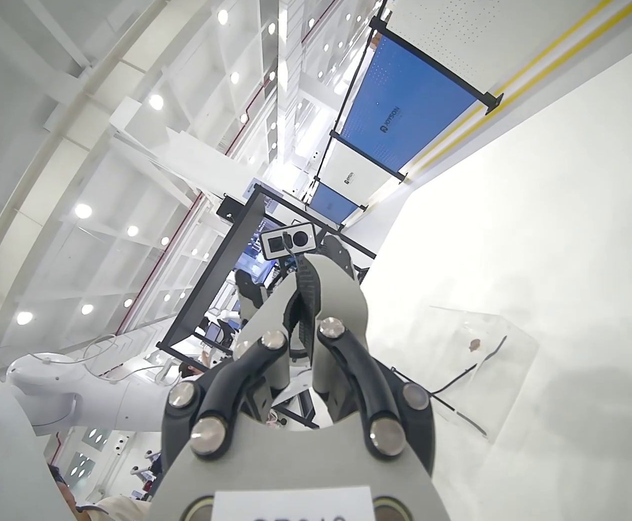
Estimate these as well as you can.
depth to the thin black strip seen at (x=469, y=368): 24.1 cm
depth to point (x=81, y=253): 279.1 cm
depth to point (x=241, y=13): 319.2 cm
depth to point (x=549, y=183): 25.3 cm
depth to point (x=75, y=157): 191.9 cm
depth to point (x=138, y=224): 348.0 cm
